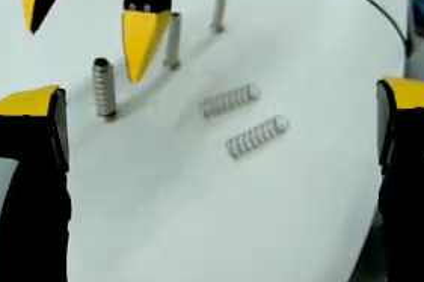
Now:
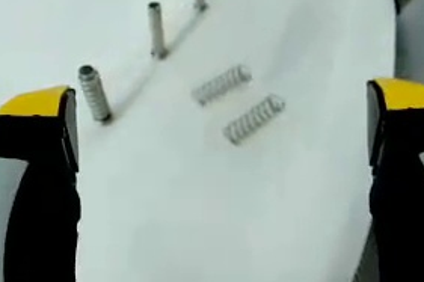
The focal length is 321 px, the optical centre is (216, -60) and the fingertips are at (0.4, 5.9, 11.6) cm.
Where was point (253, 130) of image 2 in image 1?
[255, 148]
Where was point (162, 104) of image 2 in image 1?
[167, 112]
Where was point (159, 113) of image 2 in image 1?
[164, 120]
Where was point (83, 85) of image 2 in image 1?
[96, 77]
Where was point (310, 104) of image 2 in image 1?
[314, 127]
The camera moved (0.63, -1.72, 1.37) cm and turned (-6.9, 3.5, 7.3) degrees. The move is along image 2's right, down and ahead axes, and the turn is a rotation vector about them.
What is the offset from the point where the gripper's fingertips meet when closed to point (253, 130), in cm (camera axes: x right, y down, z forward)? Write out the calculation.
Same point in image 1: (255, 148)
Lens distortion: too large to triangulate
Depth by eye ≈ 21.1 cm
Right of the camera ≈ 2.8 cm
Down from the camera ≈ 14.5 cm
From the fingertips = (right, down, depth) − fingertips = (2.8, 14.5, 21.1) − (0.4, 5.9, 11.6) = (2.4, 8.6, 9.5) cm
Between the fingers? no
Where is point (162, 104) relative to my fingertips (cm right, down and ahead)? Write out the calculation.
Same point in image 1: (167, 112)
Lens distortion: noticeable, but triangulation still works here
With the camera's turn undone = (167, 112) rotated by (6.9, -3.5, -7.3) degrees = (169, 72)
Disparity in y = 72 − 104 = -32 px
Pixels from centre = 72 − (-60) = 132 px
Depth = (focal length × move down − pixels from centre × move ahead) ÷ disparity = (321 × (-1.72) − 132 × 1.37) ÷ (-32) = (-552.12 − 180.84) ÷ (-32) = -732.96 ÷ (-32) = 22.9 cm
Right of the camera ≈ -4.4 cm
Down from the camera ≈ 13.1 cm
From the fingertips = (right, down, depth) − fingertips = (-4.4, 13.1, 22.9) − (0.4, 5.9, 11.6) = (-4.8, 7.2, 11.3) cm
Between the fingers? no
